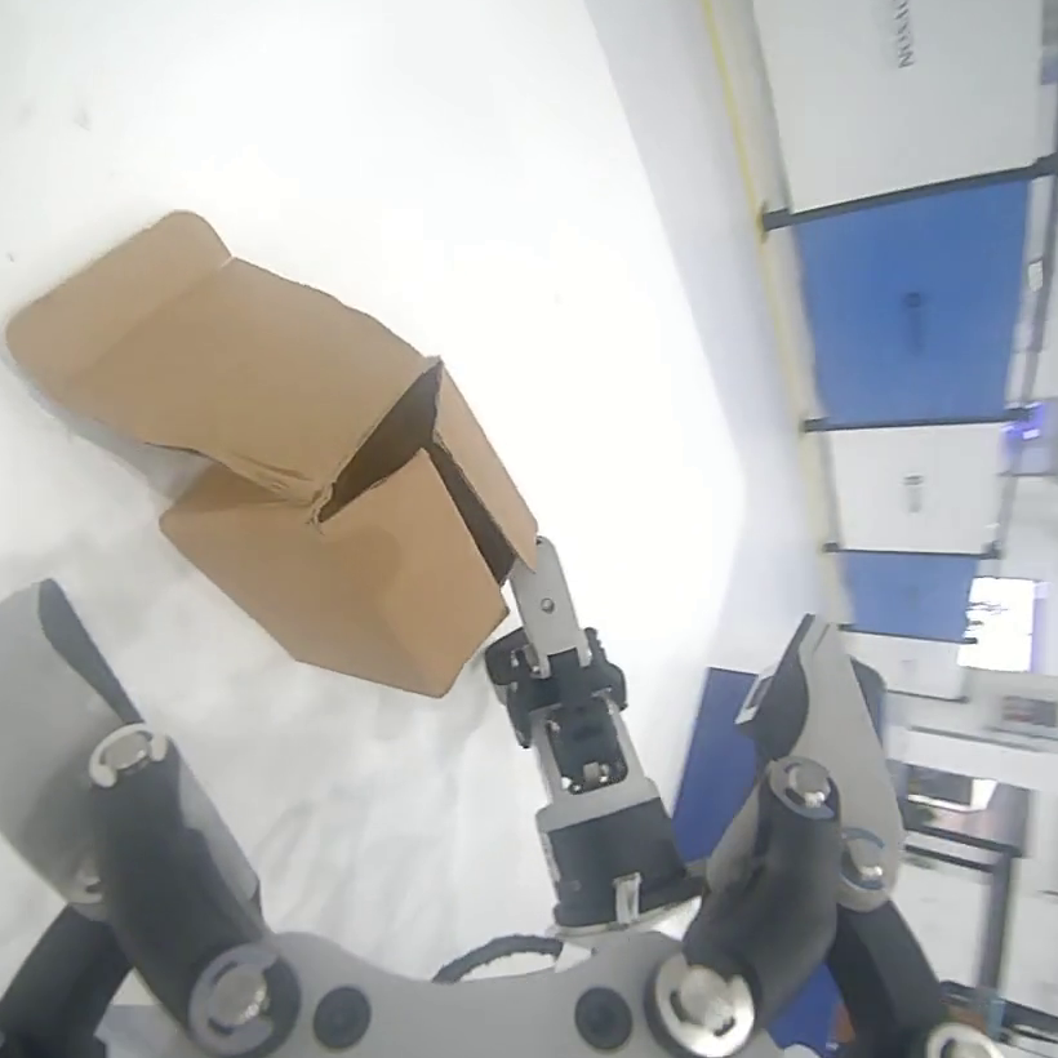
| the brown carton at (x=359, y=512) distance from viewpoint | 16.6 centimeters |
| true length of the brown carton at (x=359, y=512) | 16.5 centimeters |
